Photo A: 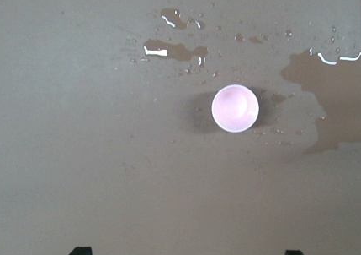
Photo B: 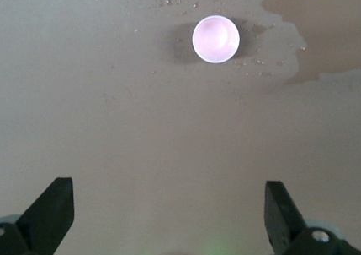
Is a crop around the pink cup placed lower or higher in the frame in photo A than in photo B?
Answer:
Lower
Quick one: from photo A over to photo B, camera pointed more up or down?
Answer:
Down
